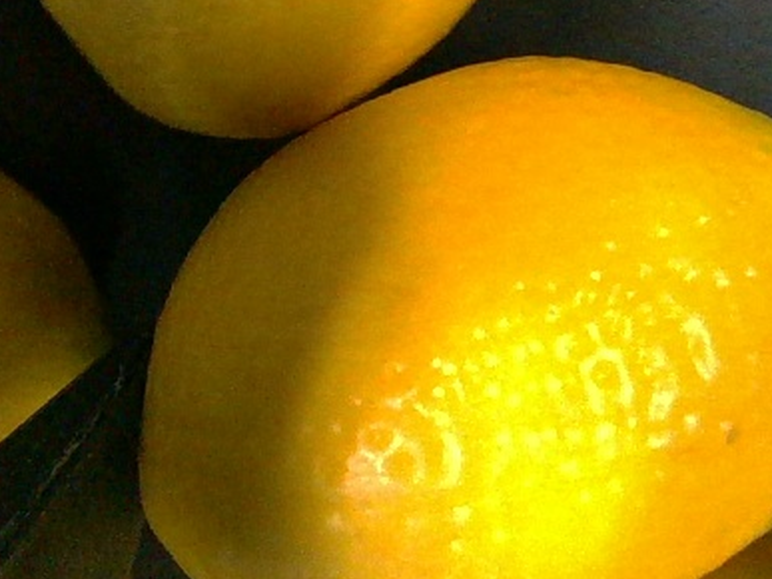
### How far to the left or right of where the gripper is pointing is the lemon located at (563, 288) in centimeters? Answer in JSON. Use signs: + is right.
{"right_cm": 0.5}

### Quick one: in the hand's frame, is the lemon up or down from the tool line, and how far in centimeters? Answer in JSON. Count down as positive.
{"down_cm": -3.1}

